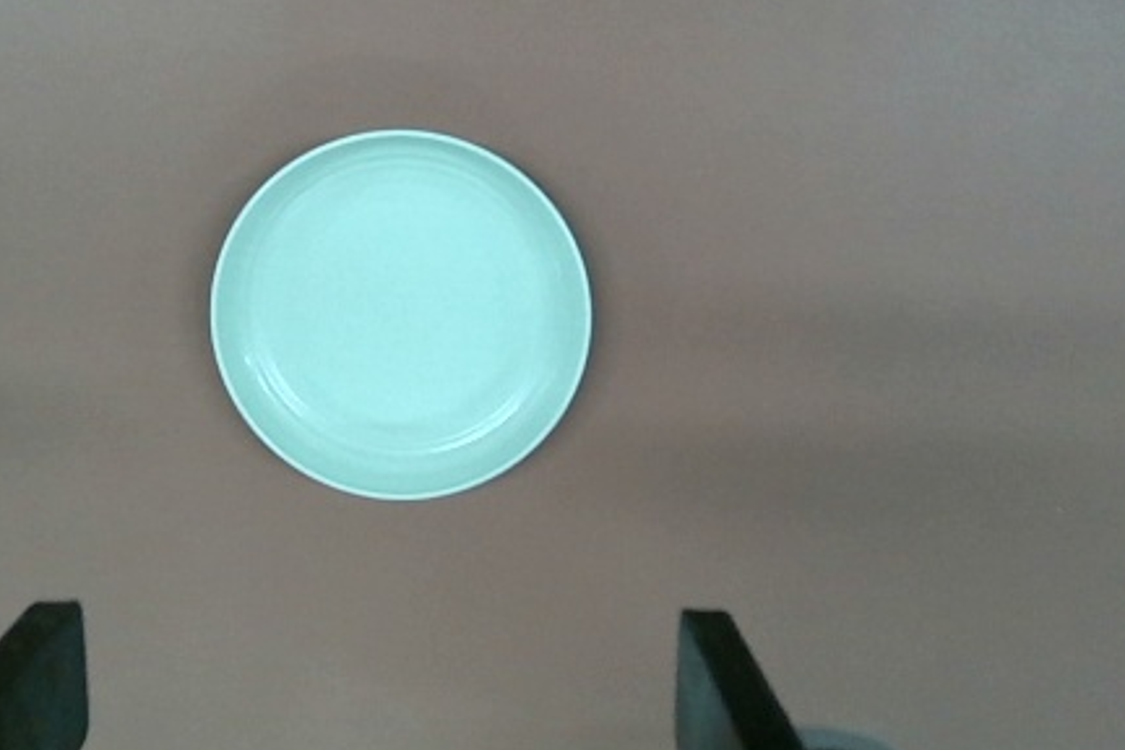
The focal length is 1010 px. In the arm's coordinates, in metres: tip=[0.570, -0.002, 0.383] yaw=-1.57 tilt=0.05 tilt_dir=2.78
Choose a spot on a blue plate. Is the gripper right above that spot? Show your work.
Blue plate: at (402, 285)
Spot straight below the gripper: (442, 260)
Error right in the image ≈ -0.021 m
Error up in the image ≈ -0.013 m
Image right, in the arm's axes = (cos(yaw), sin(yaw)) = (cos(-1.57), sin(-1.57)) = (0.001, -1.000)
Image up, in the arm's axes = (-sin(yaw), cos(yaw)) = (1.000, 0.001)
Move = error right × image right + error up × image up = -0.021 × (0.001, -1.000) + (-0.013) × (1.000, 0.001) = (-0.013, 0.021) m
New position = tip + move = (0.570, -0.002) + (-0.013, 0.021) = (0.557, 0.019) m
Distance to move = √((-0.013)² + 0.021²) = 0.025 m
Lined up (within 0.02 m)? 0.025 ≥ 0.02, so no
